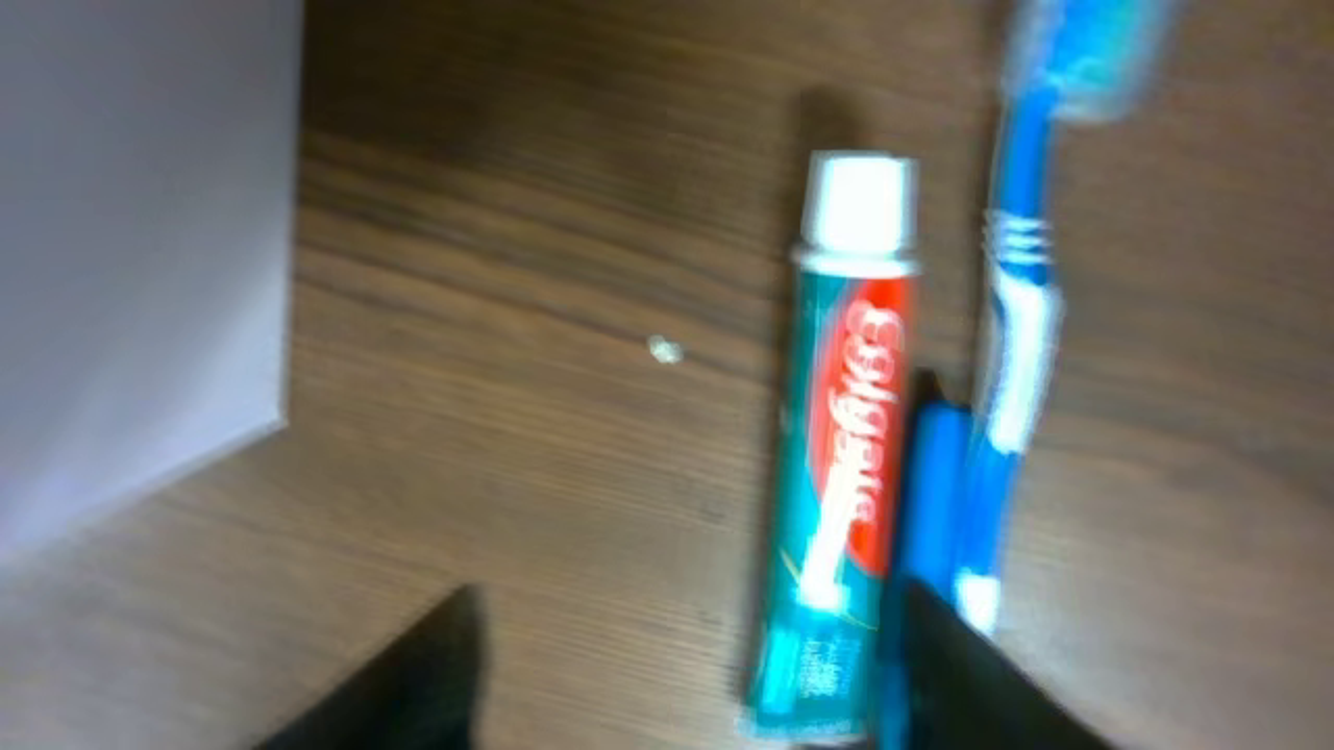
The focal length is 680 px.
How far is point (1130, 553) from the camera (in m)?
0.167
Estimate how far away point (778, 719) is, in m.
0.169
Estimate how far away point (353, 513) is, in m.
0.178
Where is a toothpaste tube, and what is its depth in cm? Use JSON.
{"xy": [807, 701], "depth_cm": 16.7}
